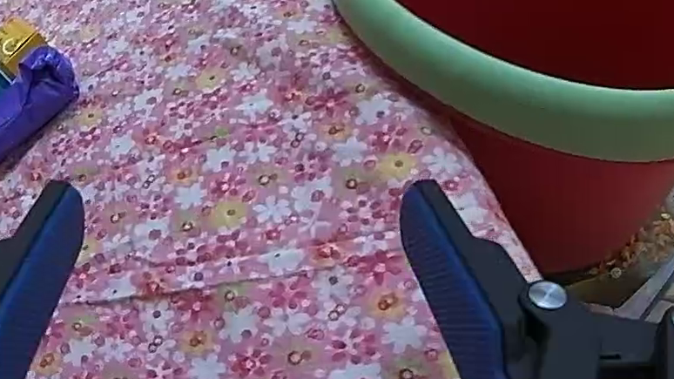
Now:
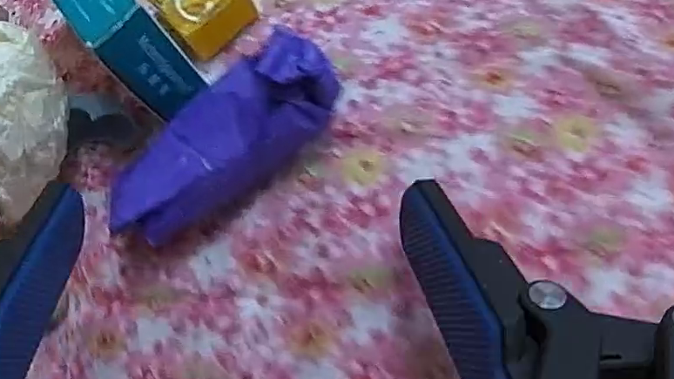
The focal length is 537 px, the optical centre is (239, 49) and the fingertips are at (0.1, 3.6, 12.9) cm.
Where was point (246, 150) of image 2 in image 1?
[21, 110]
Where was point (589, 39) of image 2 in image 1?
[229, 25]
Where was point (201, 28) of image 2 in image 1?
[12, 58]
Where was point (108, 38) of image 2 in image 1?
out of view
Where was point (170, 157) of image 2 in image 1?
out of view
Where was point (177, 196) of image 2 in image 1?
out of view
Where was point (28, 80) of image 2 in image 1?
out of view
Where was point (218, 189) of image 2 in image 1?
[9, 134]
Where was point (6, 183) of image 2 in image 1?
out of view
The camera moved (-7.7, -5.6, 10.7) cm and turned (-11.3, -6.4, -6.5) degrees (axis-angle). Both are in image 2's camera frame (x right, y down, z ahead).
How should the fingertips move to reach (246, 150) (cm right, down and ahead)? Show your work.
Match in image 1: (21, 110)
Lens distortion: significant, but it mostly cancels in the depth
With the camera's turn undone = (21, 110) rotated by (11.3, 6.4, 6.5) degrees = (89, -17)
Shift in y = -17 - 150 = -167 px
Pixels from centre = -17 - 49 = -66 px
Depth = (focal length * move down - pixels from centre * move ahead) / shift = (537 * (-5.6) - (-66) * 10.7) / (-167) = (-3007.2 - (-706.2)) / (-167) = -2301 / (-167) = 13.8 cm
Right of the camera = (x - centre x) * depth / focal length = (246 - 239) * 13.8 / 537 = 0.2 cm
Down from the camera = (y - centre y) * depth / focal length = (150 - 49) * 13.8 / 537 = 2.6 cm
Offset = (right, down, depth) - fingertips = (0.2, 2.6, 13.8) - (0.1, 3.6, 12.9) = (0.1, -1.0, 0.9) cm
Between the fingers? maybe
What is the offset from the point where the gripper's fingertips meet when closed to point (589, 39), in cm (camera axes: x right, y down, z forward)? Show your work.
Match in image 1: (229, 25)
Lens distortion: too large to triangulate
Depth by eye: about 13.6 cm
Right of the camera: about 10.5 cm
Down from the camera: about -0.3 cm
Offset = (right, down, depth) - fingertips = (10.5, -0.3, 13.6) - (0.1, 3.6, 12.9) = (10.4, -3.9, 0.7) cm
Between the fingers? no
